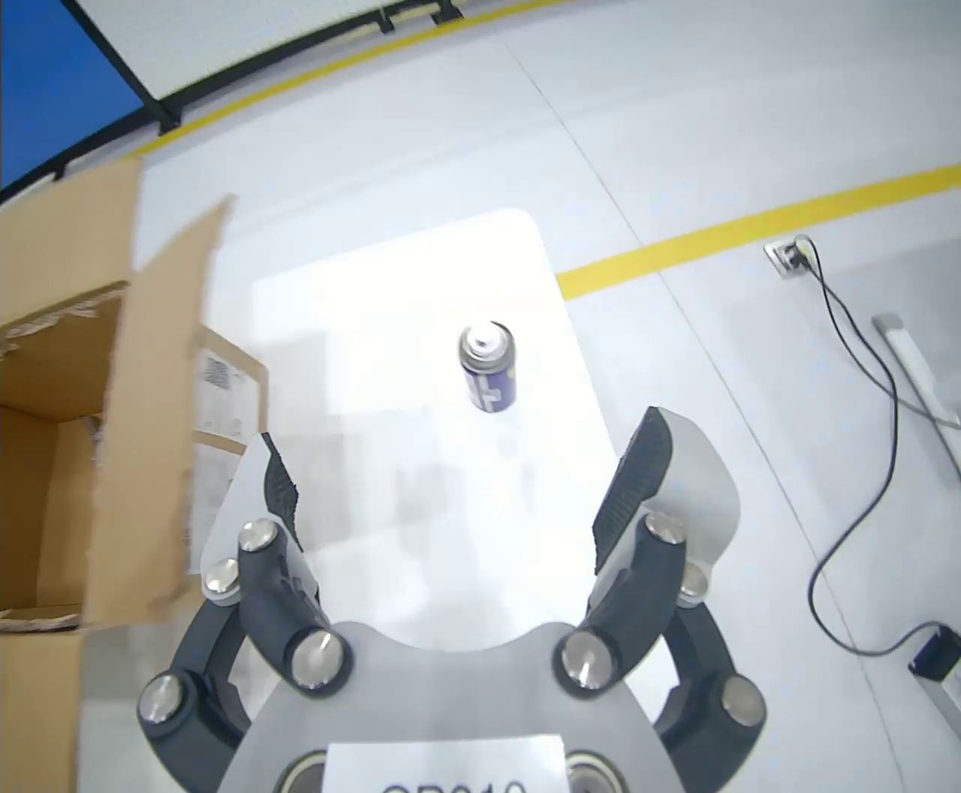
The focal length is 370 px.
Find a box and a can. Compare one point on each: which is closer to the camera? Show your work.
Box: at (67, 420), depth: about 41.6 cm
Can: at (487, 371), depth: about 26.9 cm
Compare the depths: 26.9 < 41.6
Closer to the camera: can
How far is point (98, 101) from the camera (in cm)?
147.3
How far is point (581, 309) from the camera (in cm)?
99.5
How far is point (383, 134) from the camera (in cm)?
138.0
